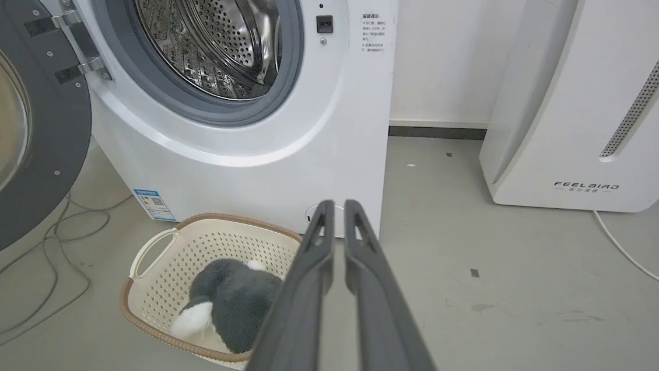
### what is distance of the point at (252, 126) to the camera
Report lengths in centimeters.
53.3 cm.

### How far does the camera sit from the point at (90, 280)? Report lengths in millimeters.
679 mm.

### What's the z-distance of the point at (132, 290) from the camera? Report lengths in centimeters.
48.4 cm.

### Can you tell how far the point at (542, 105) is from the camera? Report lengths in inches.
22.2 in.

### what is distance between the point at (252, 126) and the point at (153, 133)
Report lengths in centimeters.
21.6 cm.

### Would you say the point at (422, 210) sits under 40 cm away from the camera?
No.

